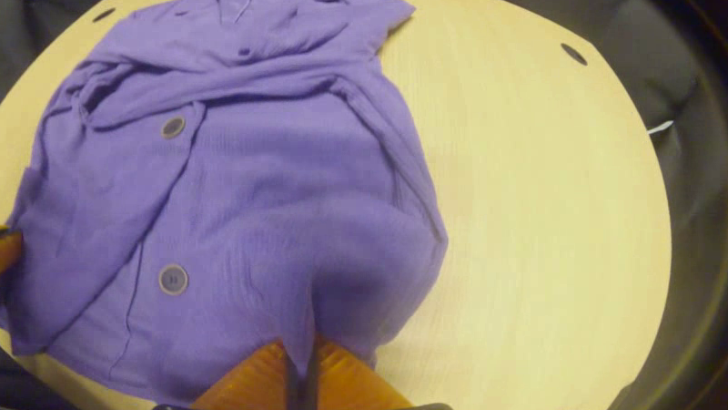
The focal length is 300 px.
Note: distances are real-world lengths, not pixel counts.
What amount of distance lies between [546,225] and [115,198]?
1.050 ft

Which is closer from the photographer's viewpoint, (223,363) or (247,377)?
(247,377)

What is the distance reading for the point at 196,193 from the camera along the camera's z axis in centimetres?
16.1

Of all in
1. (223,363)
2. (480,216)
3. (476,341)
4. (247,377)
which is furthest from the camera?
(480,216)

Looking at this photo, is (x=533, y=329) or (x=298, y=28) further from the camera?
(x=298, y=28)

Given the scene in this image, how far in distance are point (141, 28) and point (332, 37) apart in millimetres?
290

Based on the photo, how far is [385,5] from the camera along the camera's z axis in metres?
0.277

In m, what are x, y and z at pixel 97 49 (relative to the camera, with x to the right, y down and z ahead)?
(-0.271, -0.203, 0.174)

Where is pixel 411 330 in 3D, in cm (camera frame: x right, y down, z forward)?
(3.2, 8.3, 16.0)

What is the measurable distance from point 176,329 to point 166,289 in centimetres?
2.8

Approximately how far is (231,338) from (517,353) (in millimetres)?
186

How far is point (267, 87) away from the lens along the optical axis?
18.8cm

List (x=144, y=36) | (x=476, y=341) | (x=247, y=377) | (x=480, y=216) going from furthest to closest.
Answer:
(x=144, y=36) > (x=480, y=216) > (x=476, y=341) > (x=247, y=377)

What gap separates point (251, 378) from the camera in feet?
0.296

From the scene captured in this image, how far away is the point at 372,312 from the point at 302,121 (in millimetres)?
147

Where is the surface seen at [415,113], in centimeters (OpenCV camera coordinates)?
(4.4, -8.2, 22.4)

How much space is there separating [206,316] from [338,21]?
0.311m

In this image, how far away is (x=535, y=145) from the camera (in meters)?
0.232

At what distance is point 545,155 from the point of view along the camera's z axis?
229mm

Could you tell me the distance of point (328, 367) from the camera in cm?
10.6

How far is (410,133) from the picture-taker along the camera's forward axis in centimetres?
18.8

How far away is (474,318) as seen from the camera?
0.547ft

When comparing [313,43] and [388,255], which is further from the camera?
[313,43]
